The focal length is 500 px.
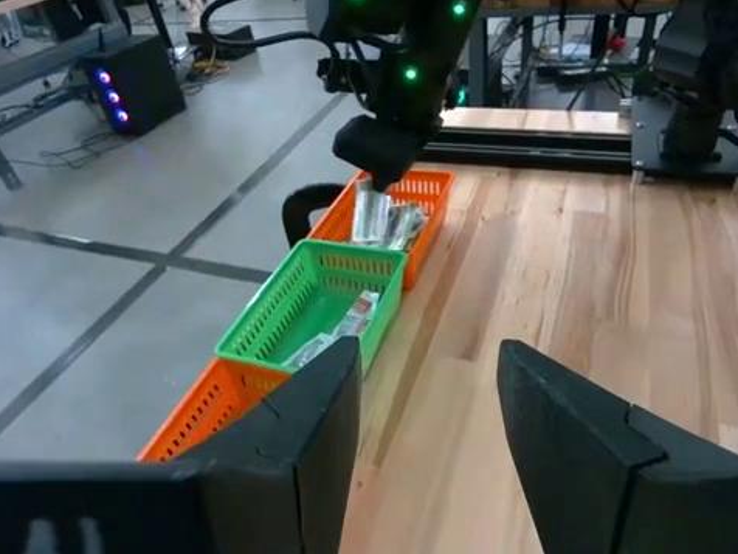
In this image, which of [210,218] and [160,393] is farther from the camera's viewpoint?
[210,218]

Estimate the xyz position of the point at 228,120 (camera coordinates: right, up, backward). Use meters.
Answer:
(-0.889, 0.996, -3.243)

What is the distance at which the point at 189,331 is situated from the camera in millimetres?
1770

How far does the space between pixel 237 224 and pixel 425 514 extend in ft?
6.823

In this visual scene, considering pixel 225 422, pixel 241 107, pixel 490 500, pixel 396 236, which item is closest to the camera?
pixel 490 500

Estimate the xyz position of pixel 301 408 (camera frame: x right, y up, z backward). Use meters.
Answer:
(-0.010, -0.019, -0.072)

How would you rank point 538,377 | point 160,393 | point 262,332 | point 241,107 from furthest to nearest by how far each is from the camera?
point 241,107
point 160,393
point 262,332
point 538,377

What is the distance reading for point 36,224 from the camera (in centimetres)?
254.8

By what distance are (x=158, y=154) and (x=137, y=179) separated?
28.3 cm

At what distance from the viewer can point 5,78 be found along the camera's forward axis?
2.823 metres

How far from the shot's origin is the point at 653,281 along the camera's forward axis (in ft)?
1.493

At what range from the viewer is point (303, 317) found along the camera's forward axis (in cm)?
48.1

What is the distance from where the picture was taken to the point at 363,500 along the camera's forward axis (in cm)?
34.2

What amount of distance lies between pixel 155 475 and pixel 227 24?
16.708ft

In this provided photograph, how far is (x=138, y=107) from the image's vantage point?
317.1cm

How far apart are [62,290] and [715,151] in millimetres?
2249

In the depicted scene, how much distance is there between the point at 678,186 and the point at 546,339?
293 mm

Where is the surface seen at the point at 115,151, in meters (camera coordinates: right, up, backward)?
(-1.535, 0.762, -3.116)

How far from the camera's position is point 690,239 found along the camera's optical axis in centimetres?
49.0

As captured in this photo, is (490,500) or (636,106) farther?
(636,106)

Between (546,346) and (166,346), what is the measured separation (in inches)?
61.68

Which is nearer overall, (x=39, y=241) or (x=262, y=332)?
(x=262, y=332)

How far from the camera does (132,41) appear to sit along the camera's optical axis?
3.089m
